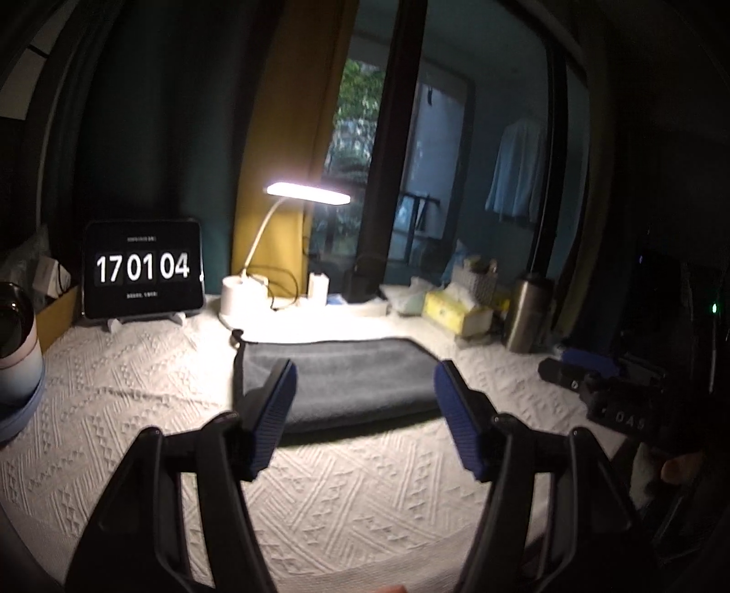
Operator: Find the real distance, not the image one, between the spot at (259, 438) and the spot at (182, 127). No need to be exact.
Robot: They're about 21 inches apart.
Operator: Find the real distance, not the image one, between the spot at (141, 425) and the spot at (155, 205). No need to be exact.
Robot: They're about 16 inches apart.
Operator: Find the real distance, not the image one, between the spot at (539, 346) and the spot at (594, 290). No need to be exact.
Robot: They're about 27 inches apart.
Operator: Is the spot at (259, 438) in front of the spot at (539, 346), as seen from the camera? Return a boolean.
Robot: true
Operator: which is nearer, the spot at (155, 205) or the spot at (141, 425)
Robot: The spot at (141, 425) sits closer.
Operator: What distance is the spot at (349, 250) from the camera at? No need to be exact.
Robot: 33 inches.
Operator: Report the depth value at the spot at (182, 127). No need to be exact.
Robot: Its depth is about 14 inches.
